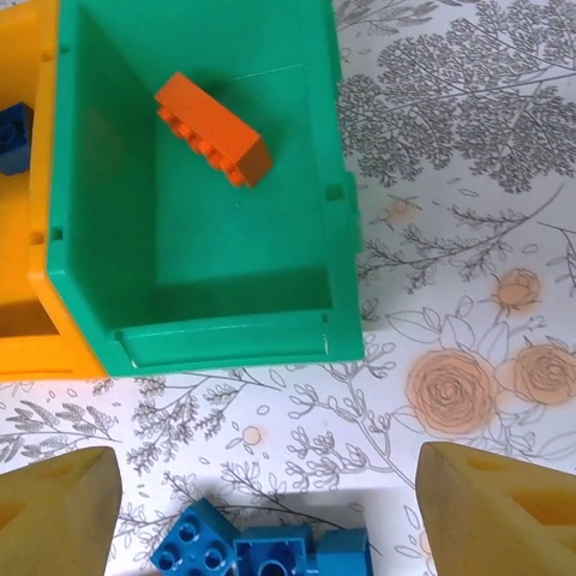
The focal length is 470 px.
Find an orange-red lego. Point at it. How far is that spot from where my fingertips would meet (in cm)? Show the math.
Where the fingertips would meet: pixel (268, 466), depth ~ 9.3 cm
Orange-red lego: pixel (215, 132), depth ~ 23.2 cm
Ahead = object depth - fingertip depth = 23.2 - 9.3 = 13.9 cm
Right of the fingertips ~ -2.5 cm
Down from the fingertips ~ -11.2 cm
Straight-line distance = sqrt(ahead**2 + right**2 + down**2) = sqrt(13.9**2 + (-2.5)**2 + (-11.2)**2) = 18.0 cm
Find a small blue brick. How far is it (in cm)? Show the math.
Pixel: (7, 131)
Opposite edges: (7, 108), (7, 175)
Size in the image = 175 - 108 = 67 px
True size ~ 4.0 cm
Depth = focal length * true size / size in the image = 470 * 4.0 / 67 = 28.1 cm
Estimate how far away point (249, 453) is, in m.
0.231
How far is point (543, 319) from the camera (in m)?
0.210
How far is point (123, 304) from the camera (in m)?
0.222
